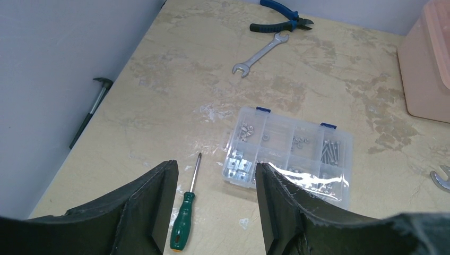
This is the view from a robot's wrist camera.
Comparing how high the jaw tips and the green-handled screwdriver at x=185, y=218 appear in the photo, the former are higher.
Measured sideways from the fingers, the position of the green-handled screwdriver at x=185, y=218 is 5.8 centimeters left.
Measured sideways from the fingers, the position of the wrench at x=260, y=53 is 8.1 centimeters right.
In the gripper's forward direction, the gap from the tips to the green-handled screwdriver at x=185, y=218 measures 5.2 centimeters.
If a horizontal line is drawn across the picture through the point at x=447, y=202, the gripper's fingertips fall above it.
